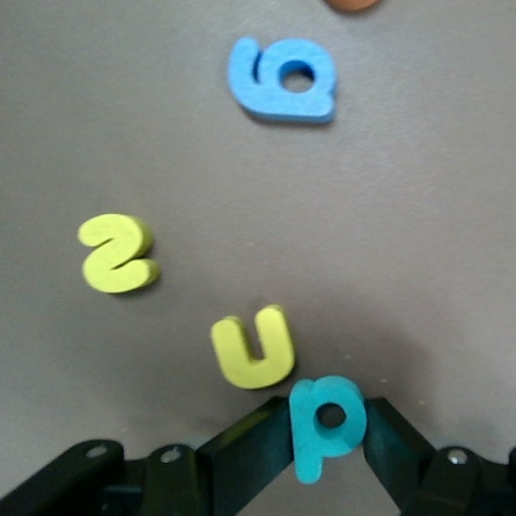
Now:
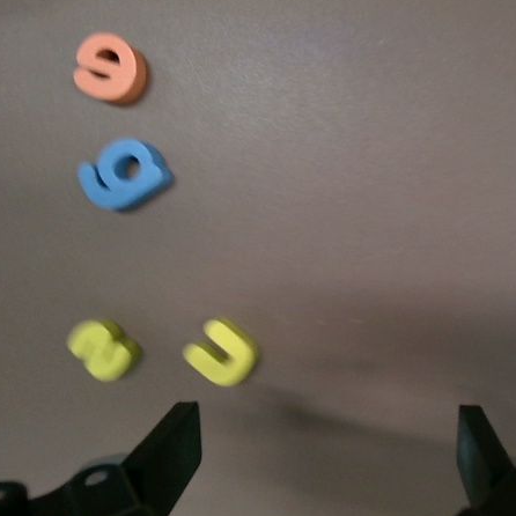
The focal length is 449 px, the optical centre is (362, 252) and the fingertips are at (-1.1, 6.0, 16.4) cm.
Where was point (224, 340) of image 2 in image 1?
[270, 337]
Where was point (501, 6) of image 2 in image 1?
out of view
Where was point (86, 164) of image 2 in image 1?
[252, 42]
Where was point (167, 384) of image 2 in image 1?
[163, 338]
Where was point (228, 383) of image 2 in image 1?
[242, 385]
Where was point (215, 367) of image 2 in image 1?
[239, 361]
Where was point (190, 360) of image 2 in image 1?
[215, 337]
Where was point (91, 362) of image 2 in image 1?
[93, 257]
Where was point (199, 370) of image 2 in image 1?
[218, 355]
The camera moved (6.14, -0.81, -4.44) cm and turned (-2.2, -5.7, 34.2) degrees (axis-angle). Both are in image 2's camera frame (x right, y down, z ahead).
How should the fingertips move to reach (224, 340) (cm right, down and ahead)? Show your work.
In image 1: (270, 337)
Lens distortion: small
Corrected for the turn = (270, 337) rotated by (2.2, 5.7, -34.2) degrees = (371, 343)
Shift in x = 371 − 224 = 147 px
Pixels from centre = 371 − 362 = 9 px
Depth = (focal length × move right − pixels from centre × move ahead) / shift = (449 × 6.14 − 9 × (-4.44)) / 147 = (2756.86 − (-39.96)) / 147 = 2796.82 / 147 = 19.0 cm
Right of the camera = (x − centre x) × depth / focal length = (224 − 362) × 19.0 / 449 = -5.8 cm
Down from the camera = (y − centre y) × depth / focal length = (340 − 252) × 19.0 / 449 = 3.7 cm
From the fingertips = (right, down, depth) − fingertips = (-5.8, 3.7, 19.0) − (-1.1, 6.0, 16.4) = (-4.7, -2.3, 2.6) cm
Would the fingertips close on that exact spot? no
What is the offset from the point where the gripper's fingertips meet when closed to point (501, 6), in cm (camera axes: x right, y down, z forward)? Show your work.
In image 1: out of view, so can't triangulate
Estimated depth ≈ 18.1 cm
Right of the camera ≈ 5.7 cm
Down from the camera ≈ -10.1 cm
From the fingertips = (right, down, depth) − fingertips = (5.7, -10.1, 18.1) − (-1.1, 6.0, 16.4) = (6.8, -16.1, 1.7) cm
Would the fingertips close on that exact spot? no
